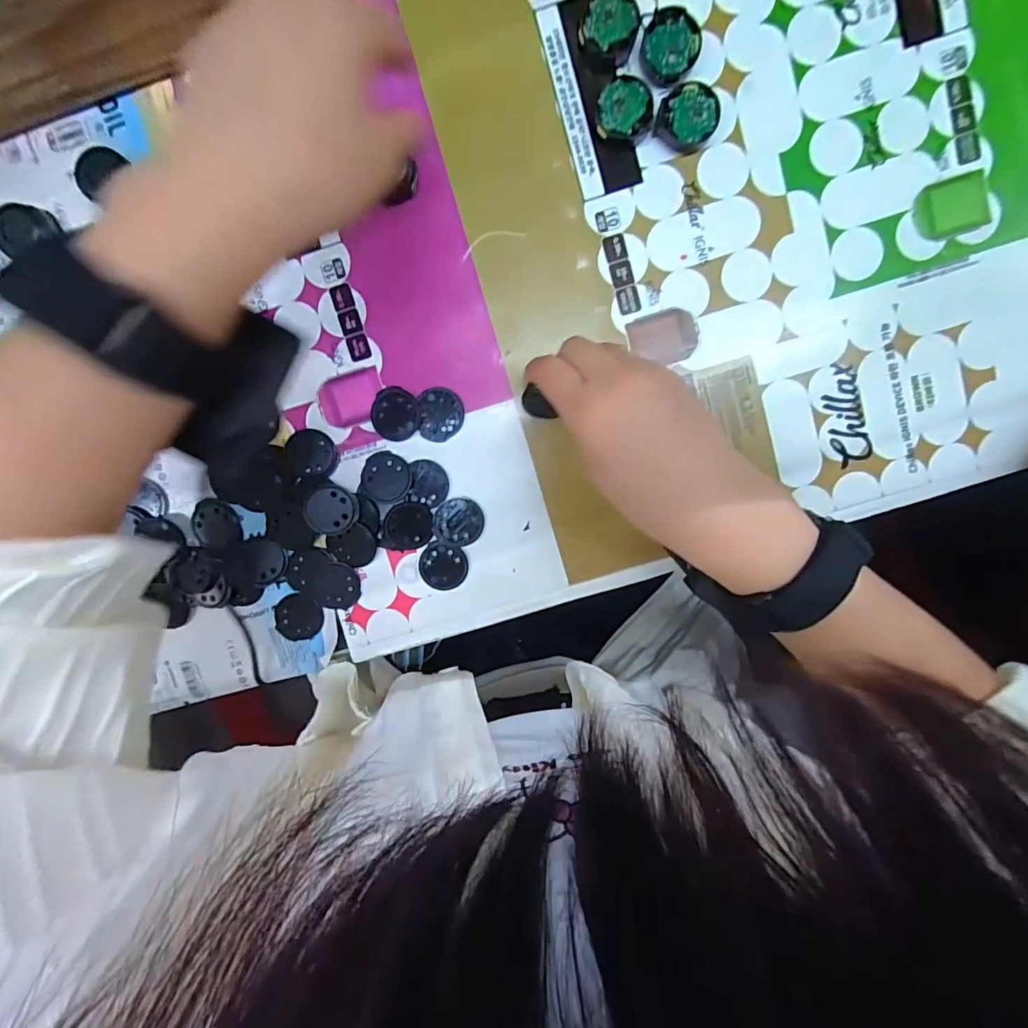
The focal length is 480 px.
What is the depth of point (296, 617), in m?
0.298
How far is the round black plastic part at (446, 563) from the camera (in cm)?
29.5
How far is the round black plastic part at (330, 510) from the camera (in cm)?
28.6
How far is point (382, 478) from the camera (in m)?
0.284
